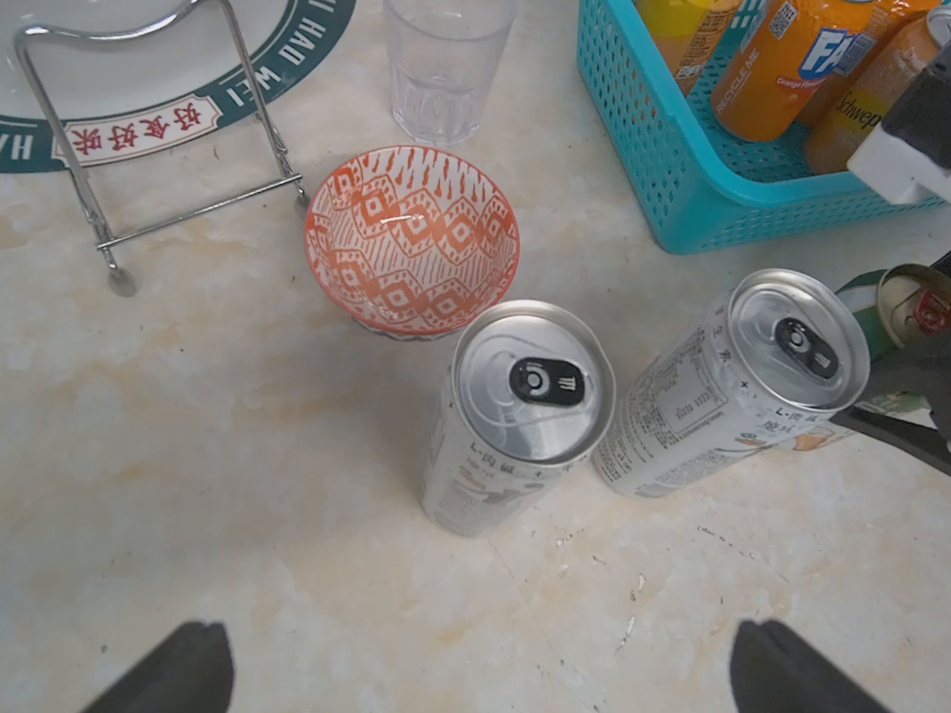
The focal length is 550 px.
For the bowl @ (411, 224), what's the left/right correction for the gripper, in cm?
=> 3.4 centimetres left or so.
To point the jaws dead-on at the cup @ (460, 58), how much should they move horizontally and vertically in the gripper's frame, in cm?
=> You'd move 0.3 centimetres left and 7.4 centimetres up.
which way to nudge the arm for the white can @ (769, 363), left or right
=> From what I can see, right.
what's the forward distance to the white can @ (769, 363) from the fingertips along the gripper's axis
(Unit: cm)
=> About 10.2 centimetres, forward only.
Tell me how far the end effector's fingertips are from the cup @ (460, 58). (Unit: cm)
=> approx 30.2 centimetres
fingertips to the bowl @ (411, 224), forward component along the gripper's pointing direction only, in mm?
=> It's 267 millimetres.
